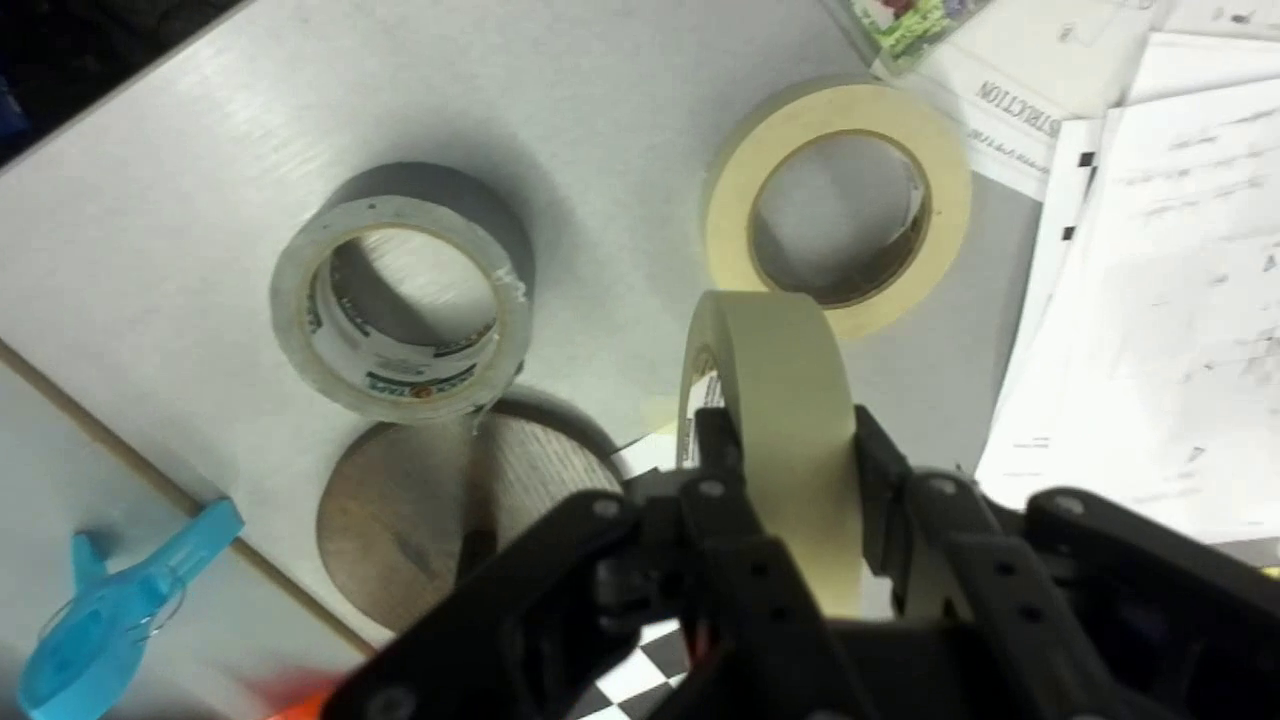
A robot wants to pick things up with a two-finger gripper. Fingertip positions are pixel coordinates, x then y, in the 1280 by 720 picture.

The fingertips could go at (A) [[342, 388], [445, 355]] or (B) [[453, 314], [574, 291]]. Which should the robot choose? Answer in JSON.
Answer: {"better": "B", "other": "finger_hits_object"}

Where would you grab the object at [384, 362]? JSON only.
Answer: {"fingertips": [[277, 223], [362, 264]]}

